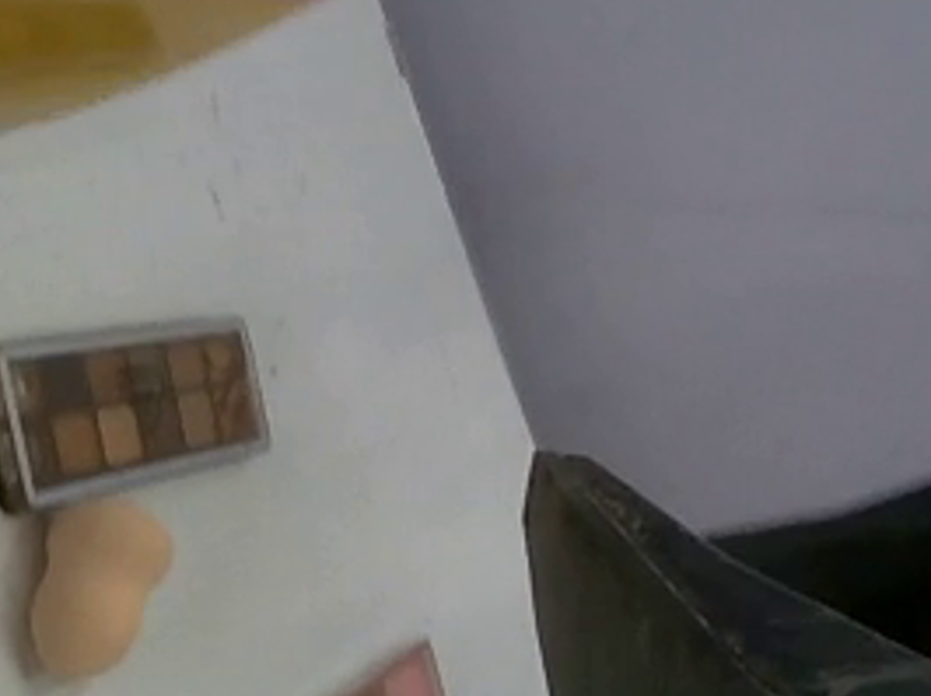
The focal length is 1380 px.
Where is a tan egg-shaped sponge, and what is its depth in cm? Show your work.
Pixel: (106, 547)
Edges: (82, 676), (119, 501)
Apparent size = √((119 − 82)² + (676 − 501)²) = 179 px
True size ≈ 5.2 cm
Depth = focal length × true size / apparent size = 1380 × 5.2 / 179 = 40.1 cm
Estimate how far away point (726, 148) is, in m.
0.693
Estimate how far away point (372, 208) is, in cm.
64.2
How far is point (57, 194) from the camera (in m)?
0.469
